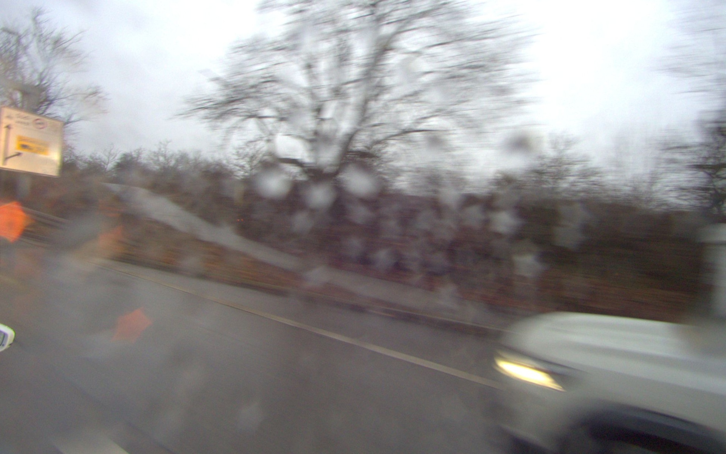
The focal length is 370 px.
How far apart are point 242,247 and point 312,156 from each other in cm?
415

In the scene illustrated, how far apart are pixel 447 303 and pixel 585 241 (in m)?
5.49

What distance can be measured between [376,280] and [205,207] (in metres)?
10.8

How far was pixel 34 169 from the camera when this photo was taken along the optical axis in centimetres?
1784

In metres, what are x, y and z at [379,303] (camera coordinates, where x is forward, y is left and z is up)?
(8.26, -0.32, -1.42)

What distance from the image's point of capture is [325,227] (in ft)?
46.2

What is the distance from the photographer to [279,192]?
57.7 feet

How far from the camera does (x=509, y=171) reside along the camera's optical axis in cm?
1328

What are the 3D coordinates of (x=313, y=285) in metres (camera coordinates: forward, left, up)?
(8.84, 1.21, -1.10)

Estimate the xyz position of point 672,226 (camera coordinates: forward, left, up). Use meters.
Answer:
(11.29, -9.33, 0.30)

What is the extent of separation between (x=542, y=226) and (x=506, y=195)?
1727 mm

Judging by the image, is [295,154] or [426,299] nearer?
[426,299]

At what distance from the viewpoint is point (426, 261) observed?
1160 centimetres

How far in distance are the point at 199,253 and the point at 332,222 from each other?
584 cm

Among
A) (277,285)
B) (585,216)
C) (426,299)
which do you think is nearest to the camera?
(277,285)

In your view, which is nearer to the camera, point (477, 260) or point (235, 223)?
point (477, 260)

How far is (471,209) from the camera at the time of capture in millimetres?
13184

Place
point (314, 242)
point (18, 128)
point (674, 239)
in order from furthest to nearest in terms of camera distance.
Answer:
point (18, 128), point (314, 242), point (674, 239)

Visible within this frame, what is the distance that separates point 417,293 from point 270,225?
737 centimetres

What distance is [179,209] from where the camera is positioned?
1884 centimetres

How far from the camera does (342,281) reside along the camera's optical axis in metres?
10.1

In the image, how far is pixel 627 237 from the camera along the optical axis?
1122 centimetres

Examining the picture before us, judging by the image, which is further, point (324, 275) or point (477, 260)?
point (477, 260)
